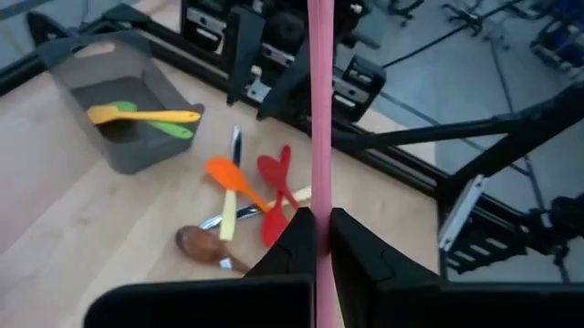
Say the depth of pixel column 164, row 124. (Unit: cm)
Its depth is about 36.6 centimetres.

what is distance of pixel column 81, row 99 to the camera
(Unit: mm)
446 millimetres, roughly.

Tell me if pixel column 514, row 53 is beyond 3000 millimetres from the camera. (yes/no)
Yes

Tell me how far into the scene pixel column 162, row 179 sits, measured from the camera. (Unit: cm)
The depth is 42.3 centimetres.

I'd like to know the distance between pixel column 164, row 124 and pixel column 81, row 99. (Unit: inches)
The distance is about 7.4 inches.

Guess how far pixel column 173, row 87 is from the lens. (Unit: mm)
449 millimetres from the camera.

